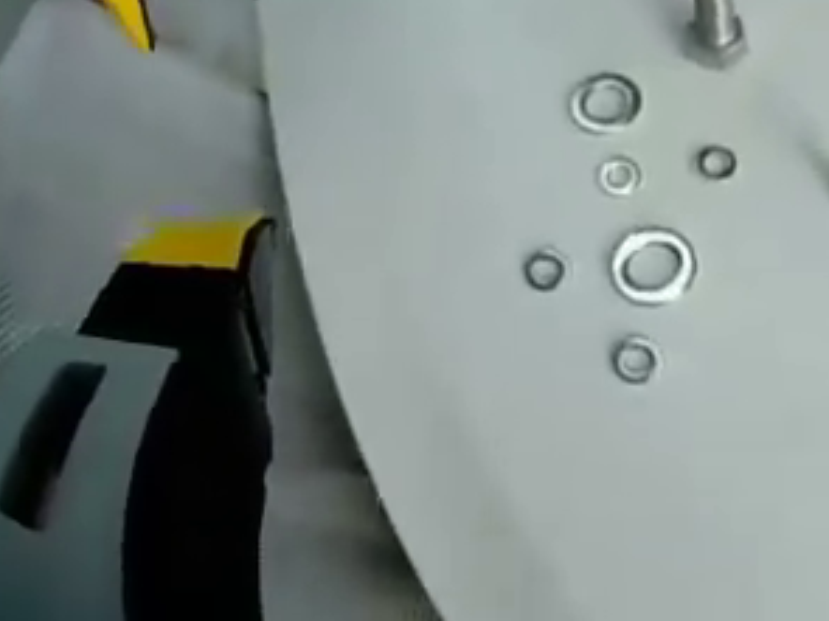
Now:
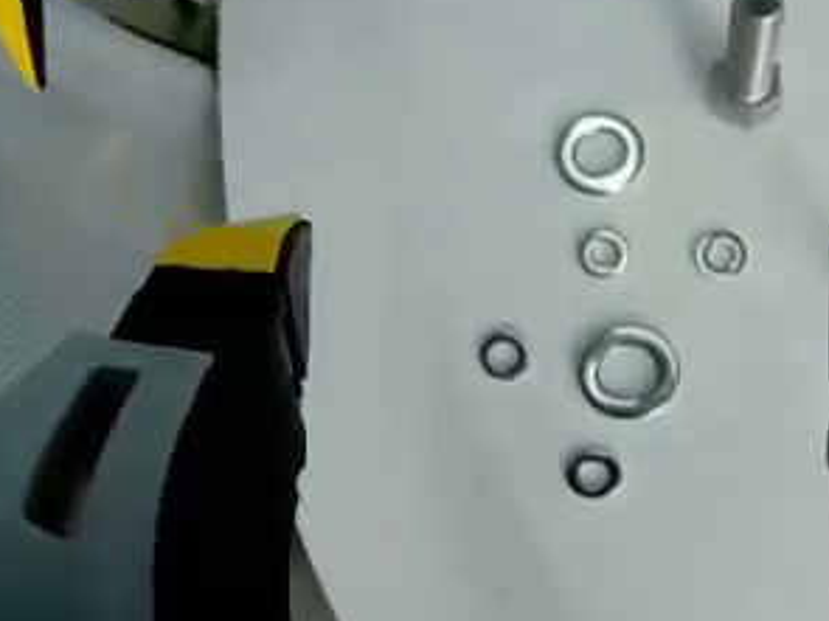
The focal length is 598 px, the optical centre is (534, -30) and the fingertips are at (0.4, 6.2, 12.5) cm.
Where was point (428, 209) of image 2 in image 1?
[466, 165]
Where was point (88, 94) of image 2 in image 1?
[157, 107]
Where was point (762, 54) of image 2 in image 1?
out of view
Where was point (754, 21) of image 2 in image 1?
out of view
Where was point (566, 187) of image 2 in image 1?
[580, 132]
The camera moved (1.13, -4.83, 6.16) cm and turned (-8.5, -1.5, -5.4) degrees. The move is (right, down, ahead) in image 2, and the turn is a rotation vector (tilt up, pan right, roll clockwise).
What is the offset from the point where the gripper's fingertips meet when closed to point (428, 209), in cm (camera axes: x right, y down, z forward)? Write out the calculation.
In image 1: (466, 165)
Lens distortion: large, but it has little effect on this depth
Corrected for the turn = (466, 165) rotated by (8.5, 1.5, 5.4) degrees = (471, 64)
Disparity in y = 64 − 209 = -145 px
Pixels from centre = 64 − (-30) = 94 px
Depth = (focal length × move down − pixels from centre × move ahead) / disparity = (598 × (-4.83) − 94 × 6.16) / (-145) = (-2888.34 − 579.04) / (-145) = -3467.38 / (-145) = 23.9 cm
Right of the camera ≈ -4.5 cm
Down from the camera ≈ 10.3 cm
From the fingertips = (right, down, depth) − fingertips = (-4.5, 10.3, 23.9) − (0.4, 6.2, 12.5) = (-4.9, 4.1, 11.4) cm
Would closing now pinch that exact spot? no
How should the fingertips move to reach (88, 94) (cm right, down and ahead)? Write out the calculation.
In image 1: (157, 107)
Lens distortion: too large to triangulate
Depth by eye ≈ 23.3 cm
Right of the camera ≈ -22.3 cm
Down from the camera ≈ 6.2 cm
From the fingertips = (right, down, depth) − fingertips = (-22.3, 6.2, 23.3) − (0.4, 6.2, 12.5) = (-22.7, 0.0, 10.8) cm
Would closing now pinch that exact spot? no
